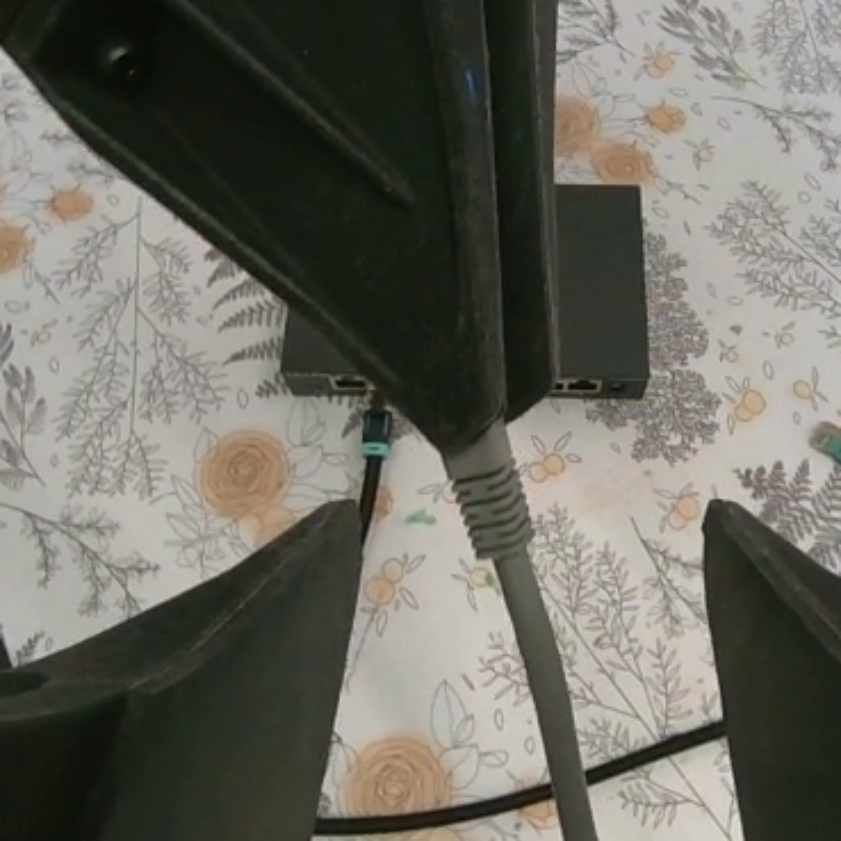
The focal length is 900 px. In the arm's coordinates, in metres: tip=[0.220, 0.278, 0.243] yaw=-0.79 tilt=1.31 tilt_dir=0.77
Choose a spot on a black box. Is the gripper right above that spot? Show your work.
Black box: at (600, 217)
Where the gripper would land: (530, 524)
Error right in the image ≈ 0.032 m
Error up in the image ≈ 0.210 m
Image right, in the arm's axes = (cos(yaw), sin(yaw)) = (cos(-0.79), sin(-0.79)) = (0.704, -0.710)
Image up, in the arm's axes = (-sin(yaw), cos(yaw)) = (0.710, 0.704)
Move = error right * image right + error up * image up = 0.032 * (0.704, -0.710) + 0.210 * (0.710, 0.704) = (0.172, 0.125) m
Target = tip + move = (0.220, 0.278) + (0.172, 0.125) = (0.392, 0.403) m
Distance to move = sqrt(0.172^2 + 0.125^2) = 0.213 m
Lined up (within 0.02 m)? 0.213 >= 0.02, so no
